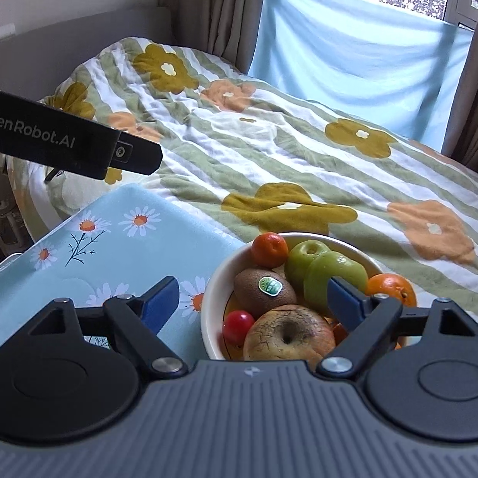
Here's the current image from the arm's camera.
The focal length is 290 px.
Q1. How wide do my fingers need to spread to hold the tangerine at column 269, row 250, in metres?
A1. Looks like 0.036 metres.

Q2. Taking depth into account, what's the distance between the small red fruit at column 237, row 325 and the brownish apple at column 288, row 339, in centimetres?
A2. Straight line: 5.0 centimetres.

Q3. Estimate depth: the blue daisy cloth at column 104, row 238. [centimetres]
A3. The depth is 32.5 centimetres.

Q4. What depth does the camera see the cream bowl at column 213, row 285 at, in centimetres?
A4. It's roughly 25.7 centimetres from the lens.

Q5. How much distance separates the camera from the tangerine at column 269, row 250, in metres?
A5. Maybe 0.279 metres.

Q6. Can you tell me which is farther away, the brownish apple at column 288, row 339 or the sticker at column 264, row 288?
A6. The sticker is further.

